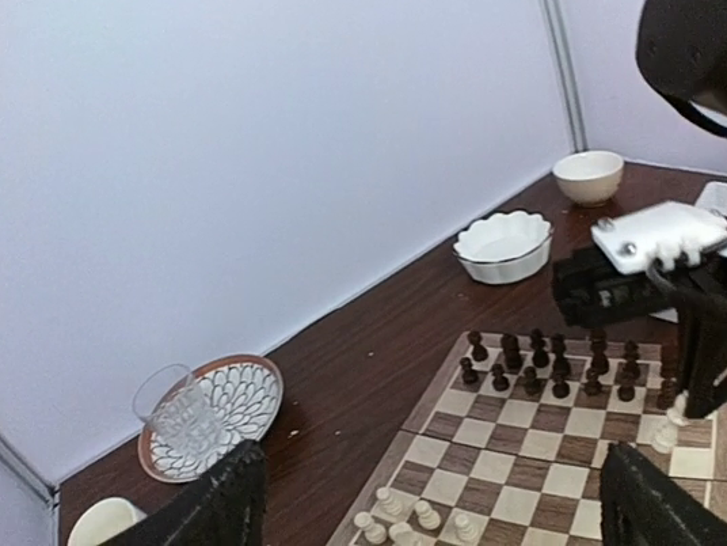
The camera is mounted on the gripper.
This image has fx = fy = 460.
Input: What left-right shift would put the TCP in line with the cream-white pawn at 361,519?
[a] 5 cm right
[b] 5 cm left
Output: [b]
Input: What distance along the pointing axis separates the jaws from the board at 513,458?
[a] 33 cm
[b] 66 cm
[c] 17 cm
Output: [c]
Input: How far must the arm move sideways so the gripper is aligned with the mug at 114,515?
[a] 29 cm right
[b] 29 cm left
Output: [b]
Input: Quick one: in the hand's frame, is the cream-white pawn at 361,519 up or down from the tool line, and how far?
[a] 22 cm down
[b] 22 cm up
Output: [a]
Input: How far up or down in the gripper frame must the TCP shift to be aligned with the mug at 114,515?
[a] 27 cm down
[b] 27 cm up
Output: [a]
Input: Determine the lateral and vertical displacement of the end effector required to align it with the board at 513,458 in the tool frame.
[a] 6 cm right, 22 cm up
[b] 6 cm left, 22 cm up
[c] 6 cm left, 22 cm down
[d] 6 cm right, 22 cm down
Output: [d]
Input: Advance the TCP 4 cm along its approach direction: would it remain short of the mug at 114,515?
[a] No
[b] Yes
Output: [b]
